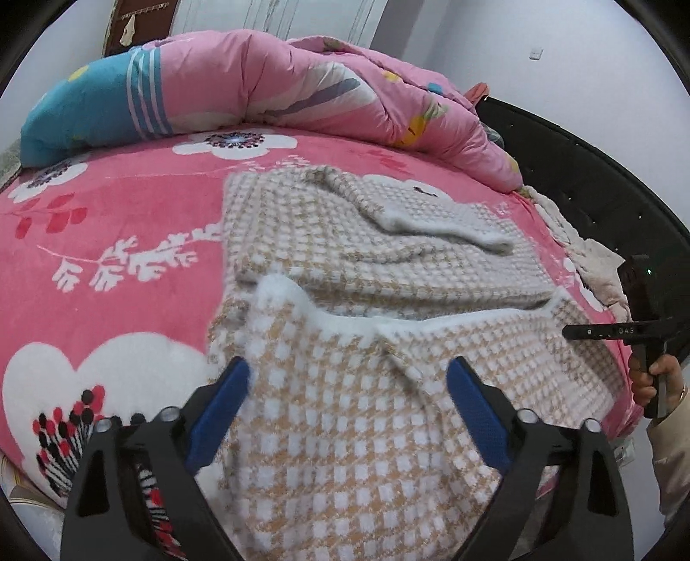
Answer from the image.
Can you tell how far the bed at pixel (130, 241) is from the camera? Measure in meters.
0.183 meters
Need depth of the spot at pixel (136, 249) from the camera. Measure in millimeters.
179 millimeters
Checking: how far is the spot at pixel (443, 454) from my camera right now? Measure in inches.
4.8 inches
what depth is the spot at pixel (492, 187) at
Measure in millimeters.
752 millimeters
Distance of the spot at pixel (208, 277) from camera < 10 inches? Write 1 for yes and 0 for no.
1
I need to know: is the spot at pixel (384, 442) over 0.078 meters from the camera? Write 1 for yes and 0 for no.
1
